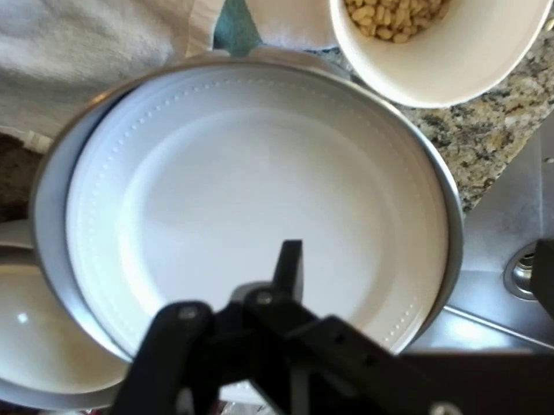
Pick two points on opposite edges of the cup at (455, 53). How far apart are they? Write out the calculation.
Actual size ≈ 7.3 cm
Edge pixels: (343, 53), (525, 53)
Size in the image = 525 - 343 = 182 px
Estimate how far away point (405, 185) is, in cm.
19.5
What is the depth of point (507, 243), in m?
0.571
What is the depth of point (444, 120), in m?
0.299
